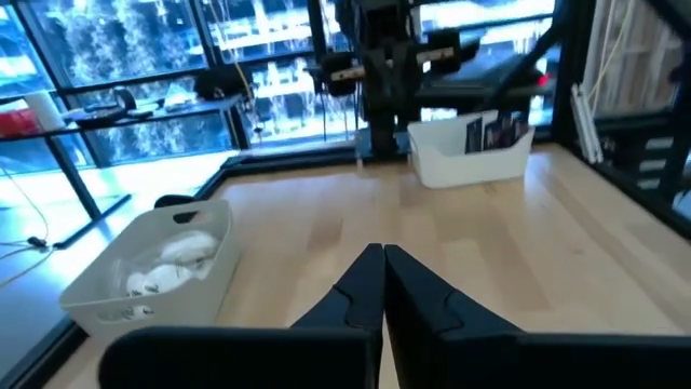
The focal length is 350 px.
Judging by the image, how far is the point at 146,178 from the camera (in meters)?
3.398

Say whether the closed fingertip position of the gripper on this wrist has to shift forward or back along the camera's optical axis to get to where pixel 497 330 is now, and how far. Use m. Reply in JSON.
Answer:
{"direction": "back", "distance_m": 0.052}

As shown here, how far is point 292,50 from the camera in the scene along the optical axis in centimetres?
309.6

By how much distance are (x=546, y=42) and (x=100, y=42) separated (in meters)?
3.877

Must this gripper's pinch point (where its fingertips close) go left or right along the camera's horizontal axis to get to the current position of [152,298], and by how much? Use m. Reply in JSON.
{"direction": "left", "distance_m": 0.200}

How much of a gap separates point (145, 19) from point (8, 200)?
215.7 centimetres

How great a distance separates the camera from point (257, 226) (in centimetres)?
58.5

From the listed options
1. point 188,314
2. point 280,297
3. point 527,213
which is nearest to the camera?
point 188,314

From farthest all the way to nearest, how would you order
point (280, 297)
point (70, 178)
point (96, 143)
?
point (96, 143)
point (70, 178)
point (280, 297)

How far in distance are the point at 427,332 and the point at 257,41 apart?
135.35 inches

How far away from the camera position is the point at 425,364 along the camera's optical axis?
0.064 meters

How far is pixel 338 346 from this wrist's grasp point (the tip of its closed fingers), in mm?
76

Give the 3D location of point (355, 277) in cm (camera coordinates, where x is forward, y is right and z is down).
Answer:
(8.0, 0.2, 1.8)

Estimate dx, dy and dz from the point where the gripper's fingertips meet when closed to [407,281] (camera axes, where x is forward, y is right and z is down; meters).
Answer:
(-0.031, 0.003, 0.000)

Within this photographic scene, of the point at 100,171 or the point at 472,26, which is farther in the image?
the point at 100,171

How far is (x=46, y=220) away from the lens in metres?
2.802

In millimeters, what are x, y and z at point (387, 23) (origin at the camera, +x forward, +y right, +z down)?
(465, 51, -234)

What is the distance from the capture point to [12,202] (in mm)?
3251

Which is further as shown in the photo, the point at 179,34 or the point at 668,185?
the point at 179,34

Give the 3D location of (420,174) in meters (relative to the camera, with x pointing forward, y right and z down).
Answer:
(0.615, 0.126, -0.041)

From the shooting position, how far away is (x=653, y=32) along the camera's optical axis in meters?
2.805

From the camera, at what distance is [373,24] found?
1.519ft

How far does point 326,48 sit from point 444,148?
0.711 metres

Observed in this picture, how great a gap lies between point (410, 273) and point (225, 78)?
7.889 feet

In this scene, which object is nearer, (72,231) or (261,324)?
(261,324)

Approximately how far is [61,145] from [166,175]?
3.294 feet

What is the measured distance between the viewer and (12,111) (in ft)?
6.496
